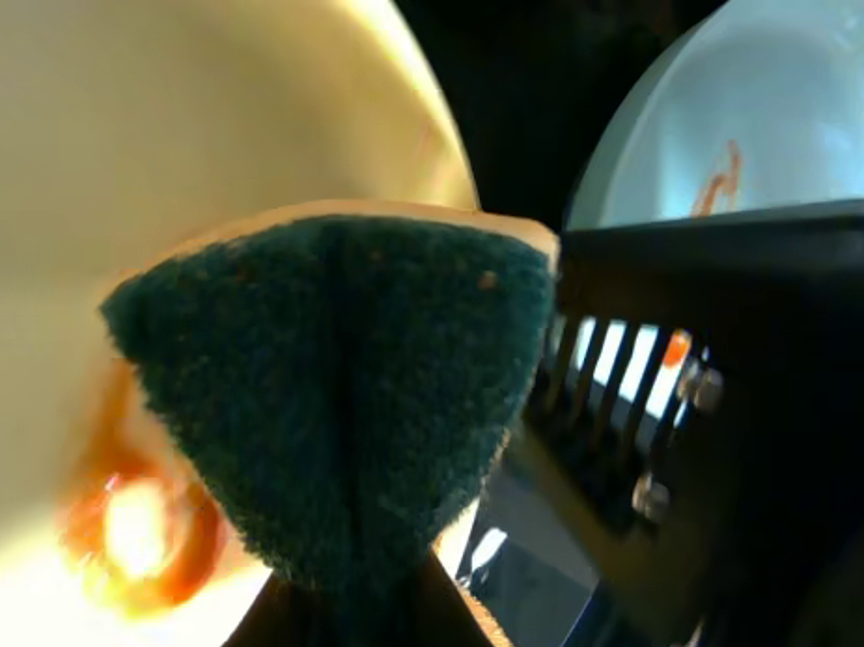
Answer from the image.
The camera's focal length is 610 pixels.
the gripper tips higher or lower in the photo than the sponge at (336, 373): lower
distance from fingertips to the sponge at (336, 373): 0.039 m
